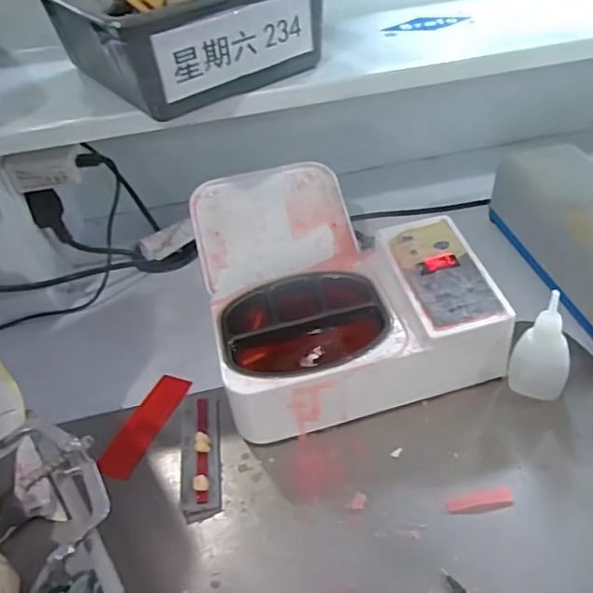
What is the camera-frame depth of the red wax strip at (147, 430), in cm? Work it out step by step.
Opposite edges: (177, 377), (107, 476)
Real size across the line of sight ≈ 8.2 cm
Size in the image = √((177 − 107)² + (476 − 377)²) = 121 px
Focal length ≈ 540 px
Distance = focal length × real size ÷ size in the image = 540 × 8.2 ÷ 121 = 36.6 cm
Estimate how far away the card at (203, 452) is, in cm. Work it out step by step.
Opposite edges: (201, 395), (200, 520)
Real size across the line of sight ≈ 8.0 cm
Size in the image = √((201 − 200)² + (520 − 395)²) = 125 px
Distance = focal length × real size ÷ size in the image = 540 × 8.0 ÷ 125 = 34.6 cm
